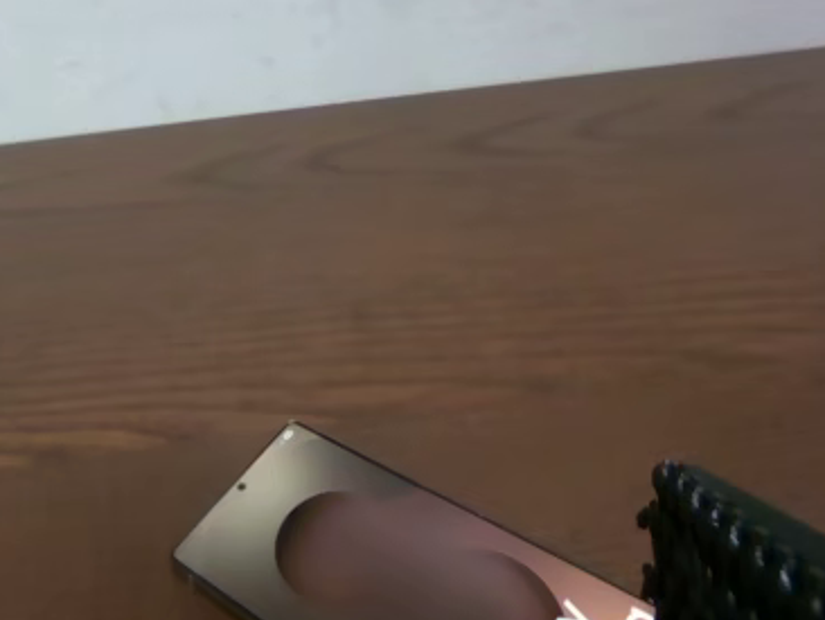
What depth does the camera see the phone at (m)? No need to be exact.
0.26 m

how far is the phone off the gripper line vertically in the hand cam
In m, please. No need to be exact.
down: 0.14 m

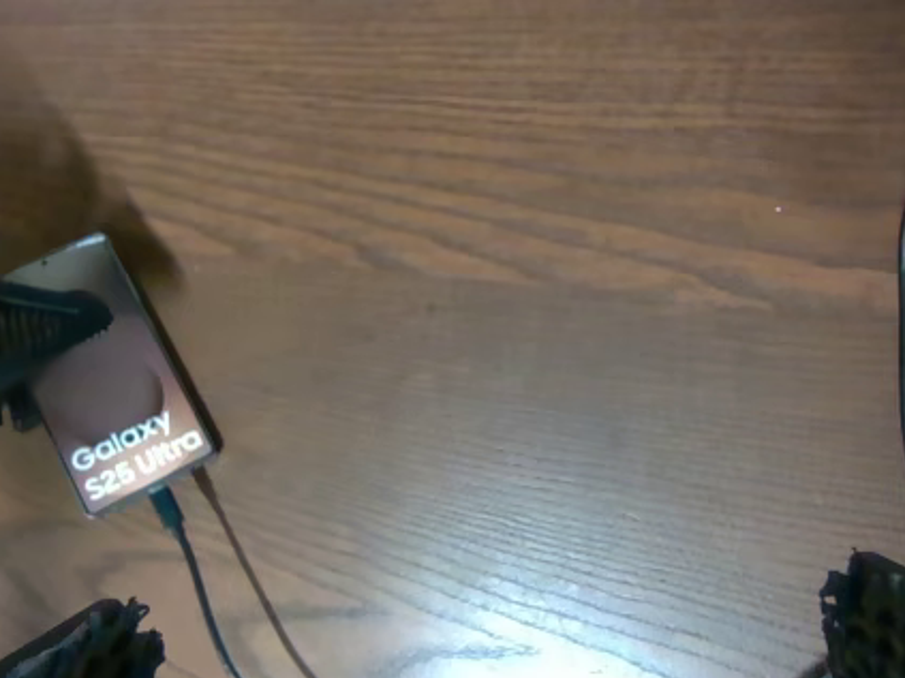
What depth does the camera see the phone at (m)? No need to be exact.
0.40 m

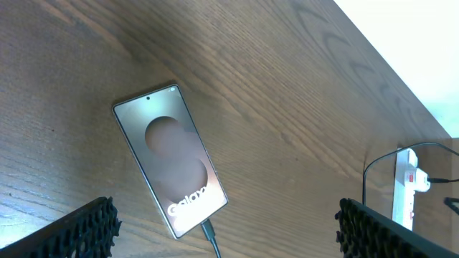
What depth does the camera see the phone at (153, 117) at (m)? No need to be exact.
0.26 m

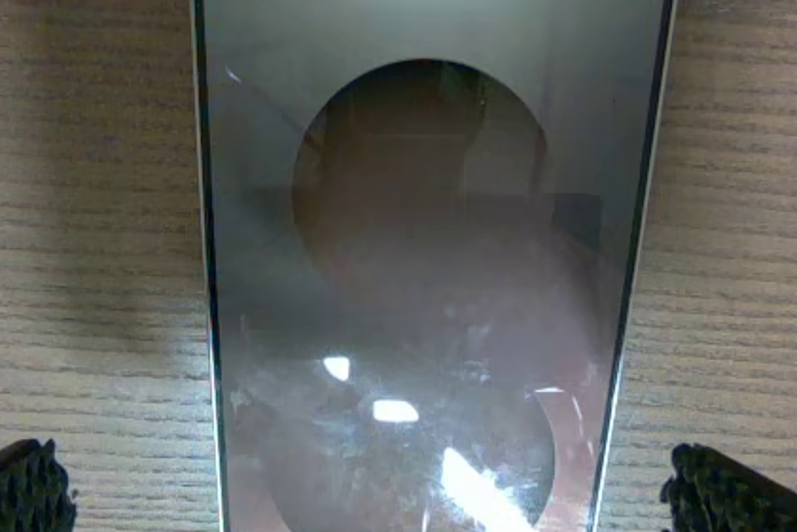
What depth does the camera see the phone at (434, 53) at (m)? No need to be exact.
0.10 m

